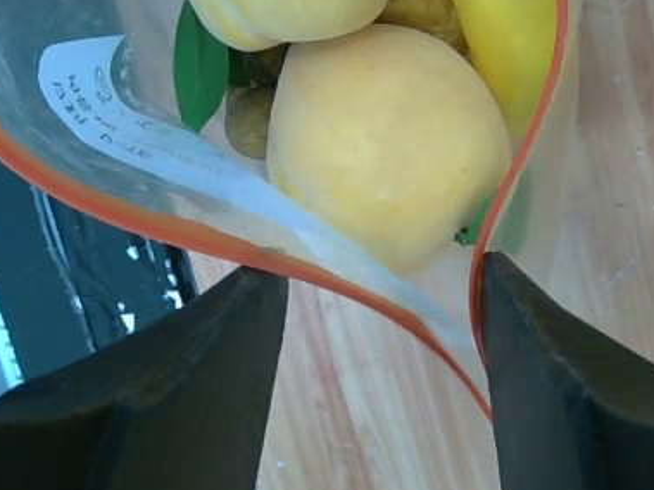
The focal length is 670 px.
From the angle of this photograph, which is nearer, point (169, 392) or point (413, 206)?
point (169, 392)

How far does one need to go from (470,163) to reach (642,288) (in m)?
0.211

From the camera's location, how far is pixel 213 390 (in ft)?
0.322

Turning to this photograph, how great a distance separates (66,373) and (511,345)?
61 millimetres

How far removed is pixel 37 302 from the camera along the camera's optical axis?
0.432 m

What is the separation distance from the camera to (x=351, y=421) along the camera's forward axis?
401 mm

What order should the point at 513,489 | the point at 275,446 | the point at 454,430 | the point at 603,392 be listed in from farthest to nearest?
the point at 275,446 > the point at 454,430 > the point at 513,489 > the point at 603,392

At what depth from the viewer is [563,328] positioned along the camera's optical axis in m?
0.096

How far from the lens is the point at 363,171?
172 millimetres

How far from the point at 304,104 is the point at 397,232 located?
0.137 ft

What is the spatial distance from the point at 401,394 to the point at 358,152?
0.245 m

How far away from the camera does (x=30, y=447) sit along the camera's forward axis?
0.177ft

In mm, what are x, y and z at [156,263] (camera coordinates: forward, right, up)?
(408, -98, -9)

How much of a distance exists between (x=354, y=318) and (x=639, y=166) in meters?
0.174

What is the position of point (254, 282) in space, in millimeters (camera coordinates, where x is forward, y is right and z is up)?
(125, -13, -6)

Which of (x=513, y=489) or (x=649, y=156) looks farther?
(x=649, y=156)

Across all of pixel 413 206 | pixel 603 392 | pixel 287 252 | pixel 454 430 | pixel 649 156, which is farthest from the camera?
pixel 454 430

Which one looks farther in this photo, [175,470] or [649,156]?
[649,156]

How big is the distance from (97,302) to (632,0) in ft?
1.127

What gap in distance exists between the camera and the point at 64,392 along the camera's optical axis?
7.8cm

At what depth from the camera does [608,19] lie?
309mm

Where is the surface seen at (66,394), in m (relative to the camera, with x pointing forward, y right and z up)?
(0.077, -0.027, -0.016)

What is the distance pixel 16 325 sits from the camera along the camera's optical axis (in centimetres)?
43.9
